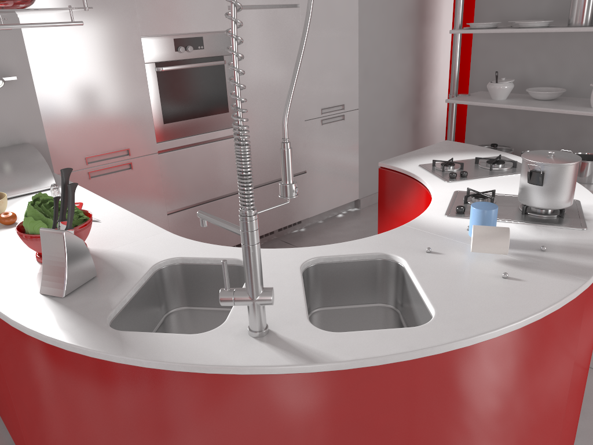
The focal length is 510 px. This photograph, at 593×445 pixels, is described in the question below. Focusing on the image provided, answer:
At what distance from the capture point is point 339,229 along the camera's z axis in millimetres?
4064

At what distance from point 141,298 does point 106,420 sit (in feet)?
1.17

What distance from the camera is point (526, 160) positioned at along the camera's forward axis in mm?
1757

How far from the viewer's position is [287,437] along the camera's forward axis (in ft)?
3.83

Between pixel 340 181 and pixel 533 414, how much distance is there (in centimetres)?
299

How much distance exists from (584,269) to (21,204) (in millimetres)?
2135

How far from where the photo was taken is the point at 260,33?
11.0 ft

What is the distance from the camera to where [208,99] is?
3207 mm

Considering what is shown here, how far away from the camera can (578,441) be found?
6.50ft

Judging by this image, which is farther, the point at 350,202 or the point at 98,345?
the point at 350,202

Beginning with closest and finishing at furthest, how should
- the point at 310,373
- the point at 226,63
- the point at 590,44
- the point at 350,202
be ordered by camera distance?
1. the point at 310,373
2. the point at 226,63
3. the point at 590,44
4. the point at 350,202

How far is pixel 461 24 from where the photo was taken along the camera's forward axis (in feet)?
13.2

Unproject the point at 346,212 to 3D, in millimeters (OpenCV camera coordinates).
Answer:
(431, -87, 4416)

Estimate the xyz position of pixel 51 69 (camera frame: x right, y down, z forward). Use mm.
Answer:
(-1219, -763, 2559)

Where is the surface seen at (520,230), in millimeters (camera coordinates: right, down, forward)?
(742, 28, 1699)

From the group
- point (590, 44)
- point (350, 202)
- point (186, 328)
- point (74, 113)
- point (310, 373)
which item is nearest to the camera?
point (310, 373)

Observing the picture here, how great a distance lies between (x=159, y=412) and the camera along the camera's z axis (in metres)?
1.19

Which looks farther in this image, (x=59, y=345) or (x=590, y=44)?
(x=590, y=44)

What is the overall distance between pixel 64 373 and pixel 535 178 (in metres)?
1.55

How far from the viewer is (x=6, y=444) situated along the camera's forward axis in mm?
2109

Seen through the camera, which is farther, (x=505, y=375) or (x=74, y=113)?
(x=74, y=113)

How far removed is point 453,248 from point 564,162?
50 cm

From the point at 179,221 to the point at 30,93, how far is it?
113cm
